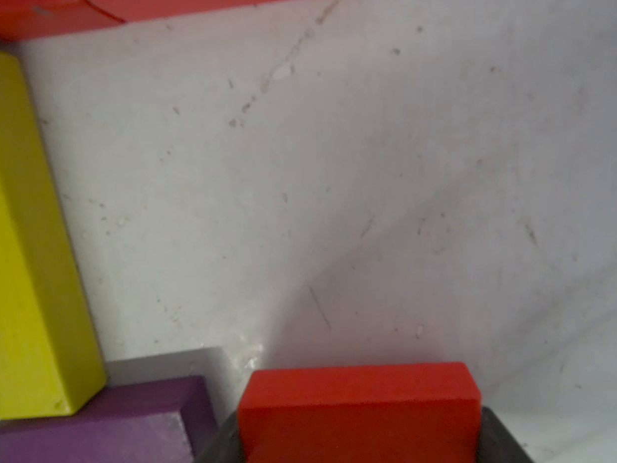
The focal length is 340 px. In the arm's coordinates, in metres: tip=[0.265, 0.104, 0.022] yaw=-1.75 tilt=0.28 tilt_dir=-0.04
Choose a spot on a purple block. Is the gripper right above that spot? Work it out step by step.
Purple block: pixel (91, 447)
Spot straight below the gripper: (360, 429)
Error right in the picture: about -0.075 m
Error up in the picture: about -0.005 m
Picture right, in the arm's axes = (cos(yaw), sin(yaw)) = (cos(-1.75), sin(-1.75)) = (-0.178, -0.984)
Picture up, in the arm's axes = (-sin(yaw), cos(yaw)) = (0.984, -0.178)
Move = error right * picture right + error up * picture up = -0.075 * (-0.178, -0.984) + (-0.005) * (0.984, -0.178) = (0.008, 0.075) m
Target = tip + move = (0.265, 0.104) + (0.008, 0.075) = (0.273, 0.179) m
Length of the move = sqrt(0.008^2 + 0.075^2) = 0.075 m
Lined up (within 0.02 m)? 0.075 >= 0.02, so no
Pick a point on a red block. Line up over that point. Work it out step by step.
Red block: pixel (359, 406)
Spot straight below the gripper: (360, 429)
Error right in the picture: about 0.001 m
Error up in the picture: about 0.013 m
Picture right, in the arm's axes = (cos(yaw), sin(yaw)) = (cos(-1.75), sin(-1.75)) = (-0.178, -0.984)
Picture up, in the arm's axes = (-sin(yaw), cos(yaw)) = (0.984, -0.178)
Move = error right * picture right + error up * picture up = 0.001 * (-0.178, -0.984) + 0.013 * (0.984, -0.178) = (0.013, -0.003) m
Target = tip + move = (0.265, 0.104) + (0.013, -0.003) = (0.278, 0.101) m
Length of the move = sqrt(0.013^2 + (-0.003)^2) = 0.013 m
Lined up already (within 0.02 m)? 0.013 < 0.02, so yes
